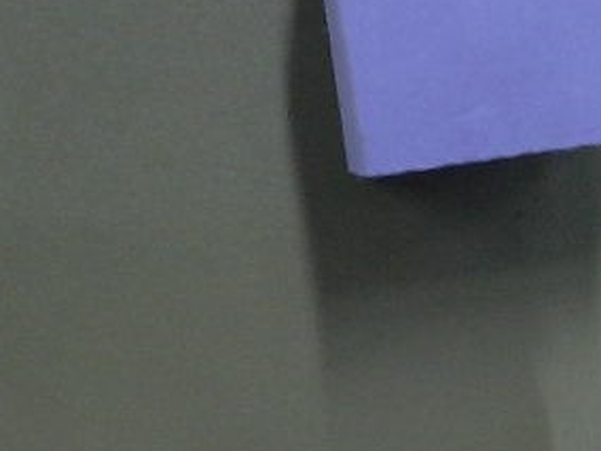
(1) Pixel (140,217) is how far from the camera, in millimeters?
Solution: 211 mm.
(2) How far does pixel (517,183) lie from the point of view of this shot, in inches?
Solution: 8.3 in.
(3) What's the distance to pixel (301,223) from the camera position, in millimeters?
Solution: 211 mm.
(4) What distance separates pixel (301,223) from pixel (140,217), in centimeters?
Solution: 3.4 cm.
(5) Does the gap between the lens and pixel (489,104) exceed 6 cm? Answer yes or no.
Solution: Yes.
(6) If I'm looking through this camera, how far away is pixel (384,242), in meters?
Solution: 0.211 m.
